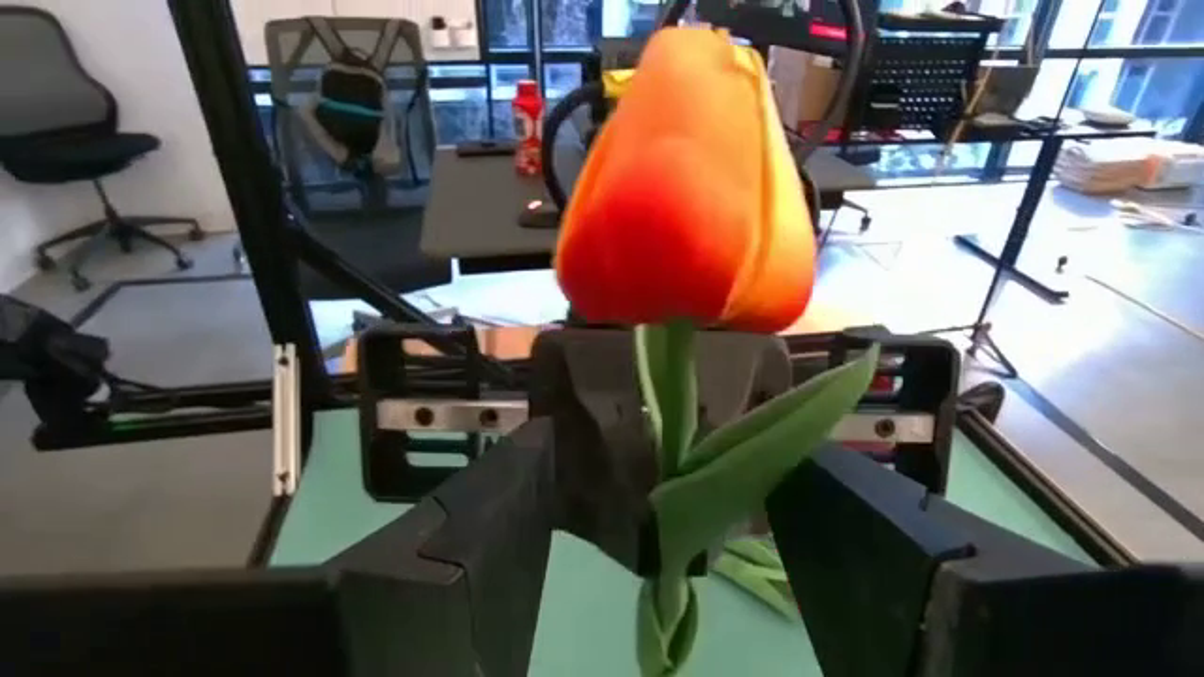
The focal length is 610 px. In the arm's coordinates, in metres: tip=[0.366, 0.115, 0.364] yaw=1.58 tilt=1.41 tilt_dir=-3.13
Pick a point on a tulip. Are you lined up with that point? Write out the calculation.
Tulip: at (687, 179)
Spot straight below the gripper: (673, 441)
Gap right in the image ≈ 0.000 m
Gap up in the image ≈ 0.001 m
Image right, in the arm's axes = (cos(yaw), sin(yaw)) = (cos(1.58), sin(1.58)) = (-0.009, 1.000)
Image up, in the arm's axes = (-sin(yaw), cos(yaw)) = (-1.000, -0.009)
Move = gap right × image right + gap up × image up = 0.000 × (-0.009, 1.000) + 0.001 × (-1.000, -0.009) = (-0.001, 0.000) m
Target = tip + move = (0.366, 0.115) + (-0.001, 0.000) = (0.365, 0.115) m
Distance to move = √((-0.001)² + 0.000²) = 0.001 m
Lined up (within 0.02 m)? 0.001 < 0.02, so yes
